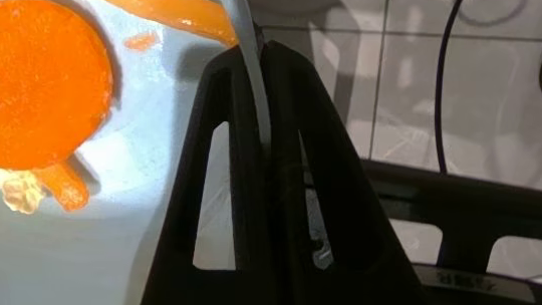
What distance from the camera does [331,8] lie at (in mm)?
731

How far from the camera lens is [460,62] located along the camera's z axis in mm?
751

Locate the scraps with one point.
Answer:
[2, 69]

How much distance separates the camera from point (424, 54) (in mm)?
750

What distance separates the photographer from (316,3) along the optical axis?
72.7 centimetres

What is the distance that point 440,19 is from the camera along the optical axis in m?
0.73

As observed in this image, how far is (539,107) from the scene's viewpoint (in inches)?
30.34
